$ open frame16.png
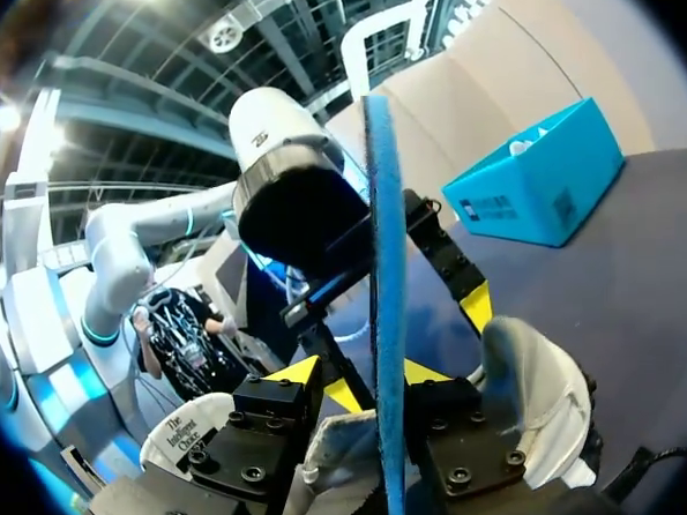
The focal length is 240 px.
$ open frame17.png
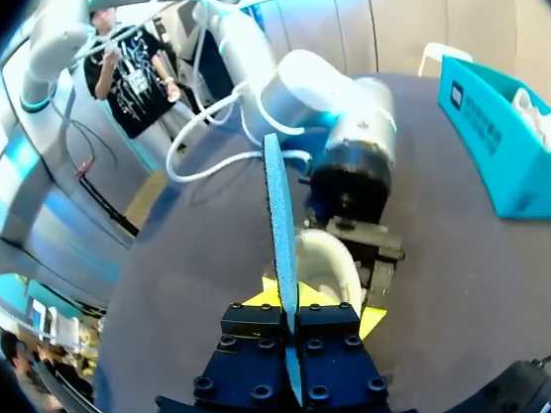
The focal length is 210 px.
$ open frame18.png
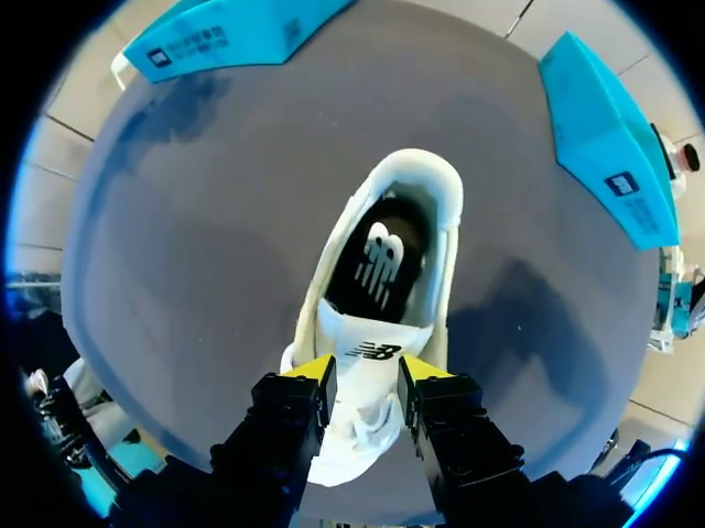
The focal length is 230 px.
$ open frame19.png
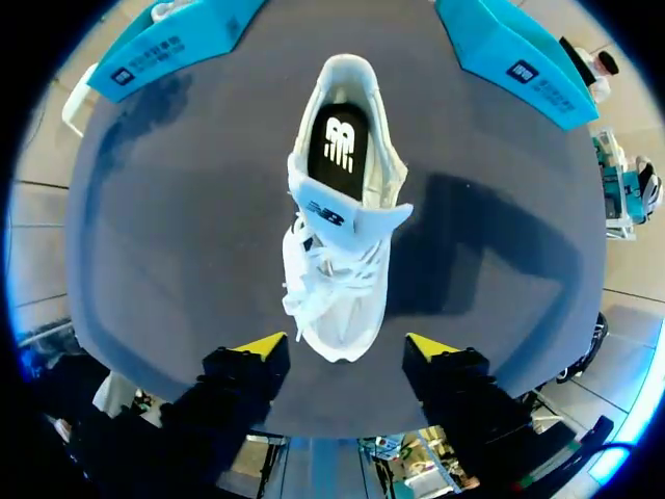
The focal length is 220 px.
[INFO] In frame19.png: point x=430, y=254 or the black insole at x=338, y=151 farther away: point x=430, y=254
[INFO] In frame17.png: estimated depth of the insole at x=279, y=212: 9.7 centimetres
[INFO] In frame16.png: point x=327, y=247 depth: 16.2 centimetres
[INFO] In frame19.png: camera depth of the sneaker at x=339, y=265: 16.4 centimetres
